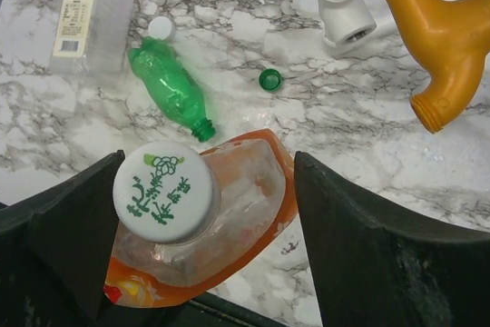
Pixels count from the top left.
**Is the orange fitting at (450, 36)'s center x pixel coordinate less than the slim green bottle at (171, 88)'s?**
no

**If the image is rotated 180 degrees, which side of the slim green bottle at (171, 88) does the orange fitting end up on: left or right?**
left

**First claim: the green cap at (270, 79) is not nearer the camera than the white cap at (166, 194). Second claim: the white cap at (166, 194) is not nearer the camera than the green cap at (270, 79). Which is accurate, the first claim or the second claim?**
the first claim

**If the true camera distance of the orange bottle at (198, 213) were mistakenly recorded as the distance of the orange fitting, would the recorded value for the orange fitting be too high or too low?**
too low

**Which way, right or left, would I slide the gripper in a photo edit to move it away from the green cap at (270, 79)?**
left

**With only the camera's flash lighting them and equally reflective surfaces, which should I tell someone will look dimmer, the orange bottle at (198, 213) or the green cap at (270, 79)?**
the green cap

